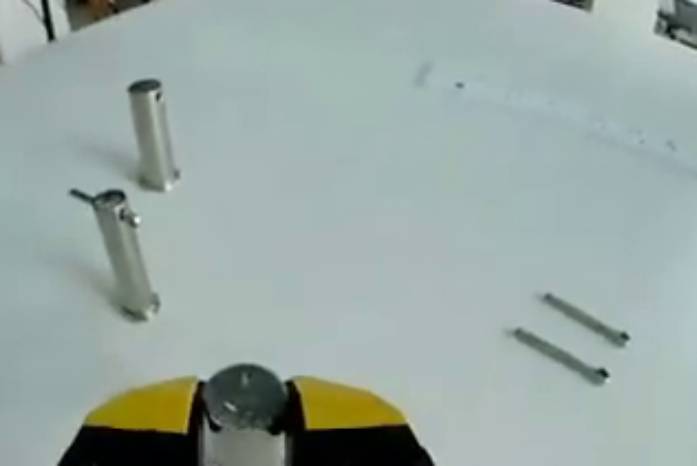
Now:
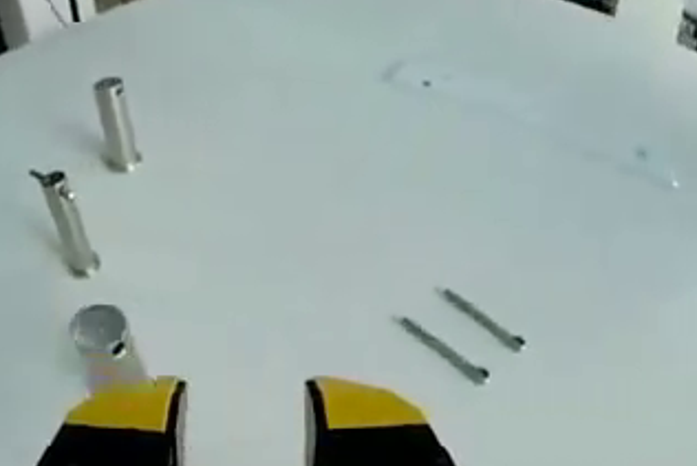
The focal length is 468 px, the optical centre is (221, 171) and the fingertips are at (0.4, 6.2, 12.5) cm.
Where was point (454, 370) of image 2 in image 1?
[572, 374]
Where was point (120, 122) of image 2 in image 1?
[157, 133]
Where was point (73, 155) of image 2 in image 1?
[104, 174]
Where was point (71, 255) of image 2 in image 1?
[126, 293]
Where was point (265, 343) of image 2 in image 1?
[364, 365]
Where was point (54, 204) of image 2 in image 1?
[110, 231]
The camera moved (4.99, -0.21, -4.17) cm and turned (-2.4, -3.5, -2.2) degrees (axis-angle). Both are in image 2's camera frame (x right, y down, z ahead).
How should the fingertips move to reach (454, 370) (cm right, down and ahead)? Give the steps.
In image 1: (572, 374)
Lens distortion: too large to triangulate
Depth: about 17.9 cm
Right of the camera: about 10.5 cm
Down from the camera: about 9.0 cm
Offset = (right, down, depth) - fingertips = (10.5, 9.0, 17.9) - (0.4, 6.2, 12.5) = (10.1, 2.8, 5.4) cm
If I closed now, would that point be between the fingertips? no
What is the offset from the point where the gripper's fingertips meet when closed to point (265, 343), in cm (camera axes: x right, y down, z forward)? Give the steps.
In image 1: (364, 365)
Lens distortion: too large to triangulate
Depth: about 20.4 cm
Right of the camera: about 2.0 cm
Down from the camera: about 7.9 cm
Offset = (right, down, depth) - fingertips = (2.0, 7.9, 20.4) - (0.4, 6.2, 12.5) = (1.6, 1.7, 7.9) cm
If I closed now, would that point be between the fingertips? no
